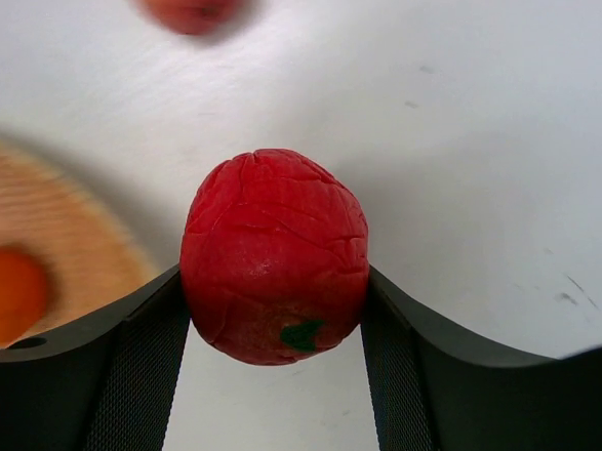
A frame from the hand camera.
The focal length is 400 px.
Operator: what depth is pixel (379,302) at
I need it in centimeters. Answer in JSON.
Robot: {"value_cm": 11.2}
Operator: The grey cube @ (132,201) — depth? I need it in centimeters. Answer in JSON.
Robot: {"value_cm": null}
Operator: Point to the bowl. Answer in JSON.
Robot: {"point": [47, 222]}
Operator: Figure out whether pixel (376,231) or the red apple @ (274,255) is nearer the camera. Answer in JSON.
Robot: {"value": "red apple @ (274,255)"}
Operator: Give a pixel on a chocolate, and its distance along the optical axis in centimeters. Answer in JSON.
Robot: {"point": null, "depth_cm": null}
